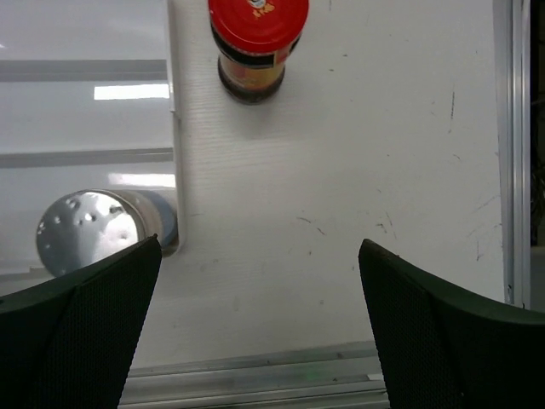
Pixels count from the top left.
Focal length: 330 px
I'm wondering how far the red-lidded jar at x=258, y=43 is from the spot at pixel x=19, y=218.
[A] 164.3 cm [B] 91.8 cm [C] 51.3 cm [D] 28.7 cm
=> [D]
Based on this photo, what's the distance between the spot at pixel x=80, y=350 and the spot at pixel x=146, y=125?
[A] 15.1 cm [B] 28.1 cm
=> [B]
Report the depth value at the red-lidded jar at x=258, y=43.
[A] 10.4 cm [B] 21.3 cm
=> [B]
Relative to the camera, is the spot at pixel x=459, y=383 farther off than the spot at pixel x=108, y=394?
[A] Yes [B] No
=> [B]
Find the distance between the spot at pixel x=80, y=350 and the camera.
[A] 21.4 cm [B] 13.8 cm [C] 8.9 cm [D] 5.8 cm
=> [C]
Tell me the distance from the viewpoint to the spot at pixel x=146, y=125.
[A] 137.6 cm [B] 33.1 cm [C] 67.5 cm
=> [B]
depth from camera for the spot at pixel x=253, y=326
[A] 220.1 cm [B] 119.9 cm [C] 65.3 cm [D] 35.6 cm
=> [D]
